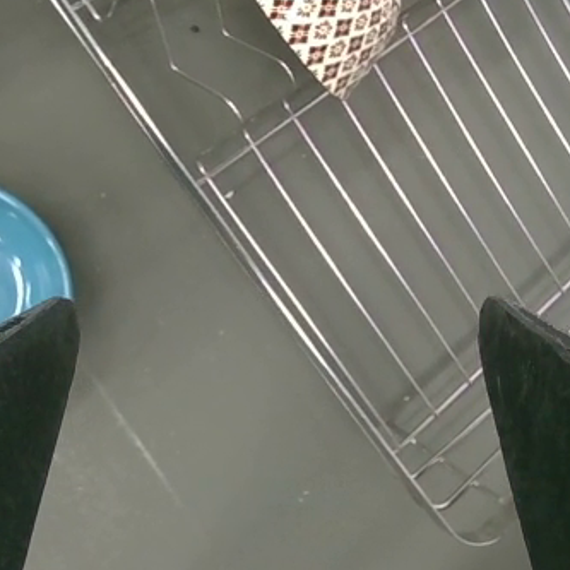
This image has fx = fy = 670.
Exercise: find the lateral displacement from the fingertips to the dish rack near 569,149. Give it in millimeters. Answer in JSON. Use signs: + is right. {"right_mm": 195}
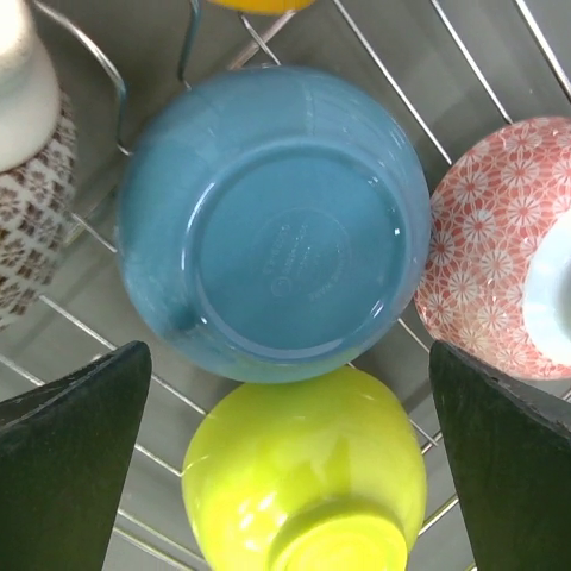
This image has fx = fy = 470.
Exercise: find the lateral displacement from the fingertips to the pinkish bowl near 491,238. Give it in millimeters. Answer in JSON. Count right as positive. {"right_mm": 76}
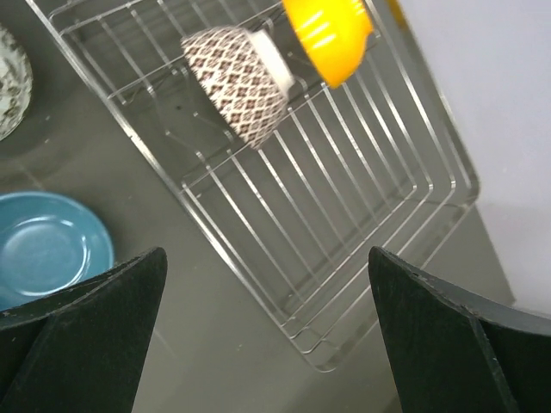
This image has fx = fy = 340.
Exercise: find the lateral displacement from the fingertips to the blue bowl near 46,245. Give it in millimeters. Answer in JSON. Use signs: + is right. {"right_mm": -201}
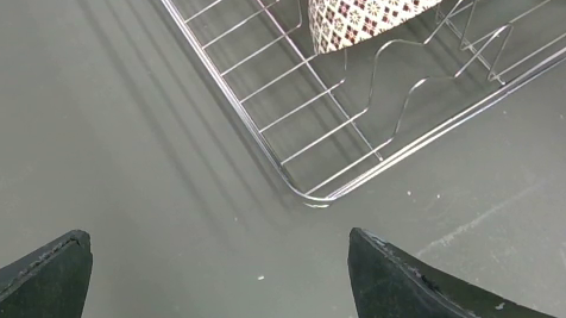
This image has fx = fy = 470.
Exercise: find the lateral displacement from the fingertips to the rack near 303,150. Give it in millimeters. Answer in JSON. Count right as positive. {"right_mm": 69}
